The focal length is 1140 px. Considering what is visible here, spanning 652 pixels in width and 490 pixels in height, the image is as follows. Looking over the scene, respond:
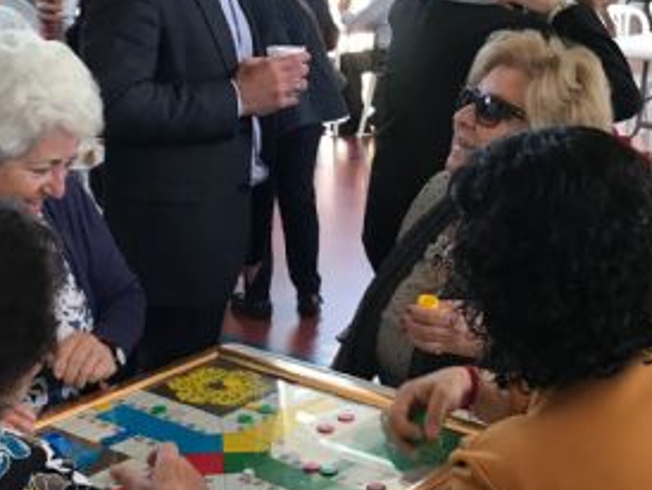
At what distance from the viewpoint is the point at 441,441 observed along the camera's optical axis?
1.65 meters

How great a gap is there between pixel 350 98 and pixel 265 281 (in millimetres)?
3558

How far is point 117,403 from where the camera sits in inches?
68.2

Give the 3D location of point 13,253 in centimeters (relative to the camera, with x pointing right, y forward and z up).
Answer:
(-31, 113, -1)

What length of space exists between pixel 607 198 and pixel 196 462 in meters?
0.66

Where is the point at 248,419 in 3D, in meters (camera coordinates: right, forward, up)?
(-0.11, 1.68, -0.26)

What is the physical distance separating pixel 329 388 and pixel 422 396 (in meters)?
0.20

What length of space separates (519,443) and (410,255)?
1.02 metres

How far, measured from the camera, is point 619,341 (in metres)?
1.20

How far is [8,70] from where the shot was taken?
1824 millimetres

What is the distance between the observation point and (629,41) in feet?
21.5

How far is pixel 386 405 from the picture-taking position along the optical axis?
176 cm

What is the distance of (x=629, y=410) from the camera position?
1.18 meters

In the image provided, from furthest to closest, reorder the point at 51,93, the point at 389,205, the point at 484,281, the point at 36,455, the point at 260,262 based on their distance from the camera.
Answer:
the point at 260,262, the point at 389,205, the point at 51,93, the point at 484,281, the point at 36,455

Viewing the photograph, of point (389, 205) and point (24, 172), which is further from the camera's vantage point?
point (389, 205)

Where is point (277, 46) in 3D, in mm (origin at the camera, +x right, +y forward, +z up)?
(-108, 2497, 437)

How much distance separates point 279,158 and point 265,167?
1462 mm

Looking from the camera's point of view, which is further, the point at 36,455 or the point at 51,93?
the point at 51,93

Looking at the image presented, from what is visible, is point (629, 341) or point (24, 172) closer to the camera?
point (629, 341)

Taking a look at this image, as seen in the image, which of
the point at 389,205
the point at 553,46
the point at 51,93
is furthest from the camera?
the point at 389,205

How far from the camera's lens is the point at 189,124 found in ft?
7.45

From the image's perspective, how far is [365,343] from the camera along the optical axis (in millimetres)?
2166

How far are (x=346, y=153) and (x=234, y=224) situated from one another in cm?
492
